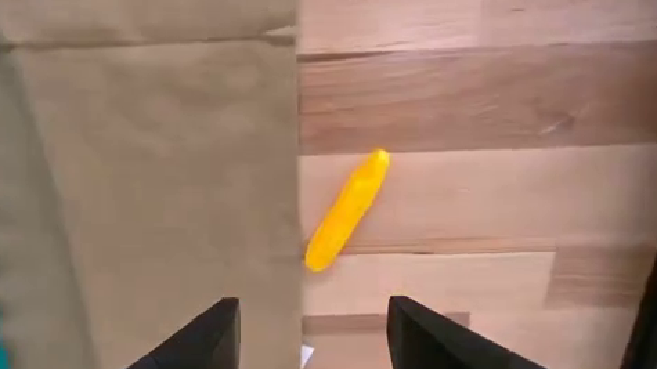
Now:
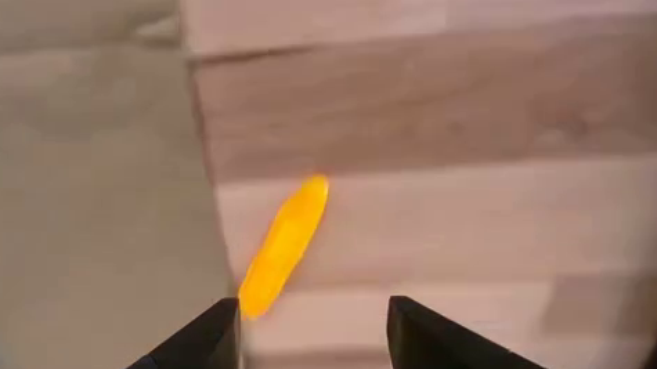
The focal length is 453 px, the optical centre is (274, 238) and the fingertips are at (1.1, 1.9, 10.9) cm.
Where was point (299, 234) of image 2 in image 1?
[362, 198]
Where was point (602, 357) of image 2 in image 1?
[596, 327]
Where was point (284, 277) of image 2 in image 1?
[345, 237]
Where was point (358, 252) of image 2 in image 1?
[404, 218]
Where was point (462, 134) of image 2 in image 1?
[485, 123]
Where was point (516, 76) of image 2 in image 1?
[524, 81]
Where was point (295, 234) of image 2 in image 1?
[359, 199]
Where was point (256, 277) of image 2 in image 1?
[323, 236]
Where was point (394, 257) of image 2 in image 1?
[431, 224]
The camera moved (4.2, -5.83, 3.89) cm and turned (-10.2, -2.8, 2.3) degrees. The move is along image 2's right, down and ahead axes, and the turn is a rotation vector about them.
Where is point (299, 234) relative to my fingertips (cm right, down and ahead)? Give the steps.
Match in image 1: (362, 198)
Lens distortion: small
Without the rotation = (362, 198) rotated by (10.2, 2.8, -2.3) degrees = (385, 109)
Shift in y = 109 - 234 = -125 px
Pixels from centre = 109 - 238 = -129 px
Depth = (focal length * move down - pixels from centre * move ahead) / shift = (453 * (-5.83) - (-129) * 3.89) / (-125) = (-2640.99 - (-501.81)) / (-125) = -2139.18 / (-125) = 17.1 cm
Right of the camera = (x - centre x) * depth / focal length = (299 - 274) * 17.1 / 453 = 0.9 cm
Down from the camera = (y - centre y) * depth / focal length = (234 - 238) * 17.1 / 453 = -0.2 cm
Offset = (right, down, depth) - fingertips = (0.9, -0.2, 17.1) - (1.1, 1.9, 10.9) = (-0.2, -2.1, 6.2) cm
If I closed now, would that point be between the fingertips? no
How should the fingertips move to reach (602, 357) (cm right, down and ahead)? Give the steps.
Match in image 1: (596, 327)
Lens distortion: small
Without the rotation = (596, 327) rotated by (10.2, 2.8, -2.3) degrees = (627, 233)
Shift in y = 233 - 357 = -124 px
Pixels from centre = 233 - 238 = -5 px
Depth = (focal length * move down - pixels from centre * move ahead) / shift = (453 * (-5.83) - (-5) * 3.89) / (-124) = (-2640.99 - (-19.45)) / (-124) = -2621.54 / (-124) = 21.1 cm
Right of the camera ≈ 15.5 cm
Down from the camera ≈ 5.6 cm
Offset = (right, down, depth) - fingertips = (15.5, 5.6, 21.1) - (1.1, 1.9, 10.9) = (14.4, 3.7, 10.2) cm
If I closed now, would that point be between the fingertips? no
